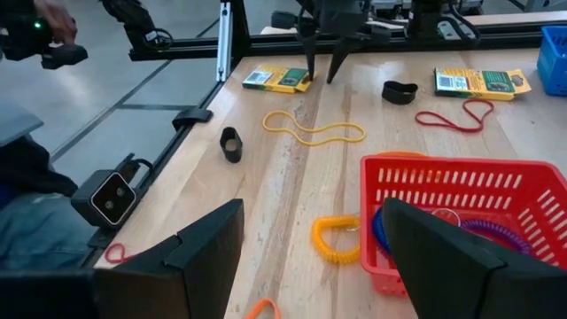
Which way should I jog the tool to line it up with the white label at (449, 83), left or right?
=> right
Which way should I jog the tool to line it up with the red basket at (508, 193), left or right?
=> right
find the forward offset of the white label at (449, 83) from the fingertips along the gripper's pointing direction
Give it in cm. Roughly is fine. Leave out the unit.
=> 34
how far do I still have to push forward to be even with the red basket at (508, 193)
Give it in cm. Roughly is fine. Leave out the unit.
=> 13
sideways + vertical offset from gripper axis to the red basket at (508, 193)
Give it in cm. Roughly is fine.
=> right by 19, down by 6
